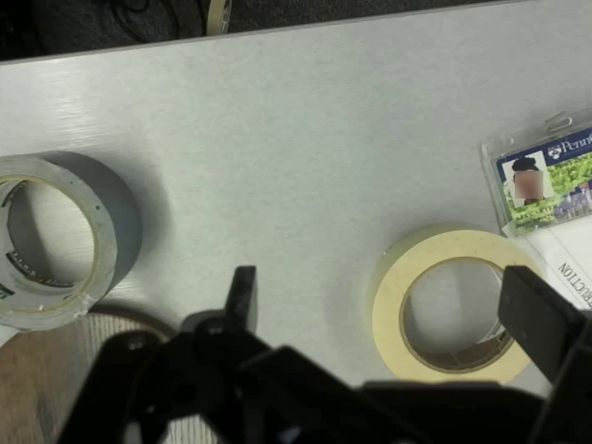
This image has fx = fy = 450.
the spot at (385, 288) depth estimate:
0.291 m
depth to the spot at (431, 197):
0.305 m
line length the spot at (123, 380) to the spot at (558, 130):
0.294 m
additional distance the spot at (432, 253) beyond the spot at (123, 380):
0.190 m
